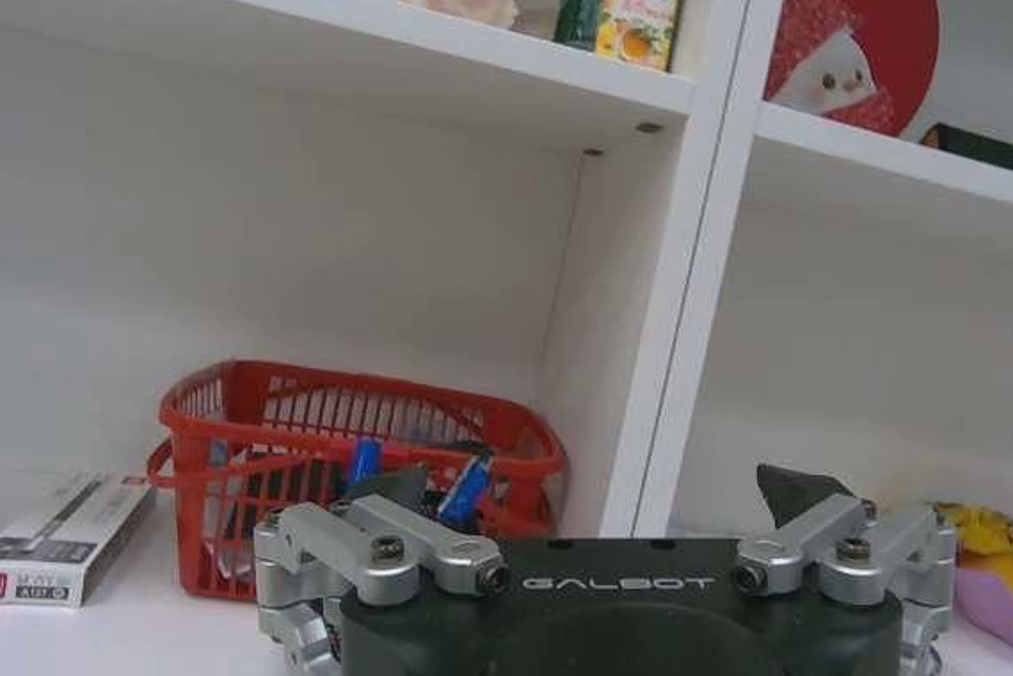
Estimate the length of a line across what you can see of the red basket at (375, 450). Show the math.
Physical span: about 26.1 cm
Endpoints: (176, 495), (535, 415)
Span in pixels = sqrt((535 - 176)^2 + (495 - 415)^2) = 368 px
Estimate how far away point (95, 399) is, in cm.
53.8
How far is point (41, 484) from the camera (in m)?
0.52
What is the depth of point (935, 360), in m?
0.68
